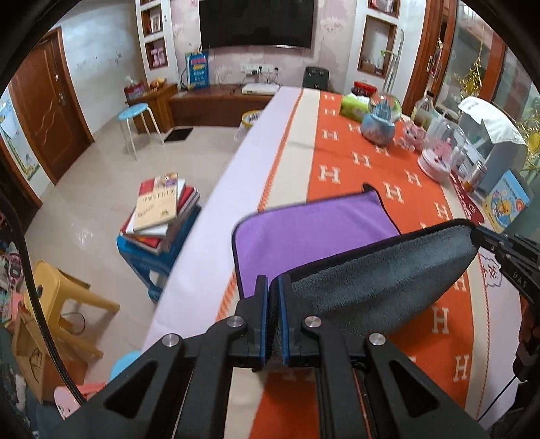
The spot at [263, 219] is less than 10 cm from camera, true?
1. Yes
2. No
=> 2
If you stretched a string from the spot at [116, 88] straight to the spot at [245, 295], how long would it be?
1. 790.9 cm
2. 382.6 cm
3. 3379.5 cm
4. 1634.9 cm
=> 2
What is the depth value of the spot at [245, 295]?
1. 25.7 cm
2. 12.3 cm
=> 1
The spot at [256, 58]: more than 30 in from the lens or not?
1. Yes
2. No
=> 1
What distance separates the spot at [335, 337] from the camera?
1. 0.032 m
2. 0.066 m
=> 2
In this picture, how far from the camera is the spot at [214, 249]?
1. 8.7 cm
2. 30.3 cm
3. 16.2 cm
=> 2
